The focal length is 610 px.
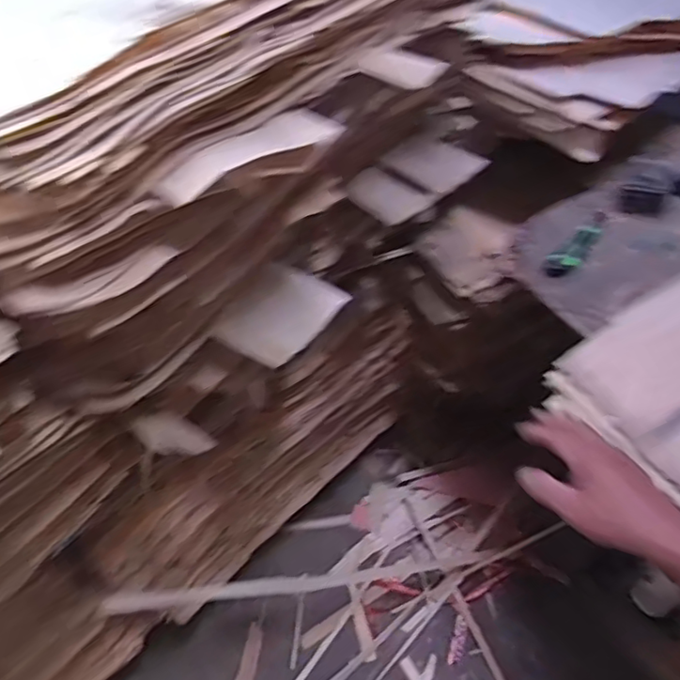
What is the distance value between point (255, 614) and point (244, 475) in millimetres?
401

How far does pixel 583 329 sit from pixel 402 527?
79.2cm

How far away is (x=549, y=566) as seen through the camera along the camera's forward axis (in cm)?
139.5

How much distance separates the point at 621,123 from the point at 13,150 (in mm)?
983

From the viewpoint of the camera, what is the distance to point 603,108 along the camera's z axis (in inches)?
43.31

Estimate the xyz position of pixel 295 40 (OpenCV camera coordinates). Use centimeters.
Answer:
(-4.9, -33.2, 67.2)

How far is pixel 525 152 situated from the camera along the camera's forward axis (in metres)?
1.262

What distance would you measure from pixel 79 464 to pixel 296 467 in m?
0.716

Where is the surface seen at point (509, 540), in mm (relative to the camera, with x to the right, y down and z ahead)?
(406, 481, 1452)

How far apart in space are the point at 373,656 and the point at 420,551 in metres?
0.257

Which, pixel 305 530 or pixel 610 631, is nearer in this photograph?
pixel 610 631

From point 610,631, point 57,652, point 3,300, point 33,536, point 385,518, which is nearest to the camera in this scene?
point 3,300

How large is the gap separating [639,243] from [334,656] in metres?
1.082

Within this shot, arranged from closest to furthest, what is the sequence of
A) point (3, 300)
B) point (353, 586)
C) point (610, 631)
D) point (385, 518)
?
point (3, 300) → point (610, 631) → point (353, 586) → point (385, 518)

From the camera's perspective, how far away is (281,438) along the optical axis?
4.206 feet

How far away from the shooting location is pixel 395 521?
153.1cm

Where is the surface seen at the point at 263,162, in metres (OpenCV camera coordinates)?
(-0.080, -0.186, 0.633)

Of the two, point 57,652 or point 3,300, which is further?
point 57,652

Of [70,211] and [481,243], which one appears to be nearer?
[70,211]

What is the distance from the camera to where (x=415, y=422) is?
166.5 cm

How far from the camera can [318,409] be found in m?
1.307

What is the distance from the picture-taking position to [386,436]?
1690mm

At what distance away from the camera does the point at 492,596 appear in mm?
1406
